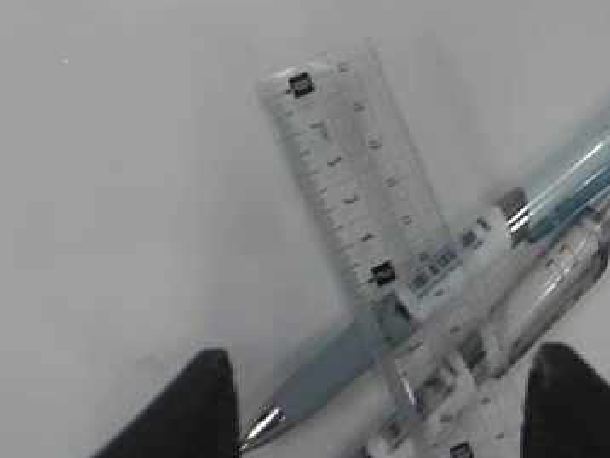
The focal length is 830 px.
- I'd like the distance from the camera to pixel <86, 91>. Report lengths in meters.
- 0.212 m, roughly.
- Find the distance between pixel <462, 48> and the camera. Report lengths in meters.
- Depth: 0.207 m.
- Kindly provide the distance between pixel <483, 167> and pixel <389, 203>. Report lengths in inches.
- The distance is about 1.0 in.
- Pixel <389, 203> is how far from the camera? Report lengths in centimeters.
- I'd estimate 20.8 cm.
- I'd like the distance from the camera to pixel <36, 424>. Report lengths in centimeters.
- It's roughly 22.5 cm from the lens.
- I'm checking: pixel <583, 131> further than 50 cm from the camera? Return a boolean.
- False
